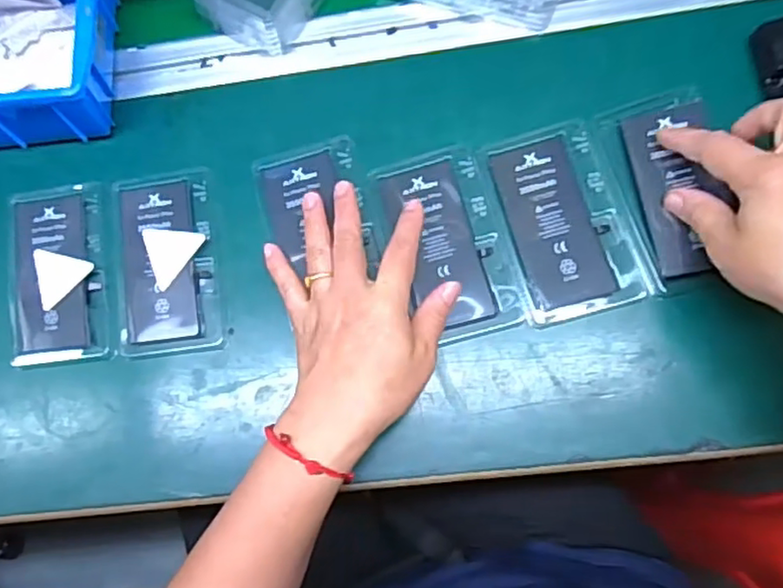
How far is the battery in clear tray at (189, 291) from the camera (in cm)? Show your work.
Opposite edges: (154, 179), (175, 352)
Real span ≈ 12.1 cm
Span in the image = √((175 - 154)² + (352 - 179)²) = 174 px
Focal length ≈ 630 px
Depth = focal length × real span / span in the image = 630 × 12.1 / 174 = 43.8 cm
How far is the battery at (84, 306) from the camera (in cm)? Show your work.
Opposite edges: (55, 189), (60, 363)
Real span ≈ 12.4 cm
Span in the image = √((60 - 55)² + (363 - 189)²) = 174 px
Depth = focal length × real span / span in the image = 630 × 12.4 / 174 = 44.9 cm
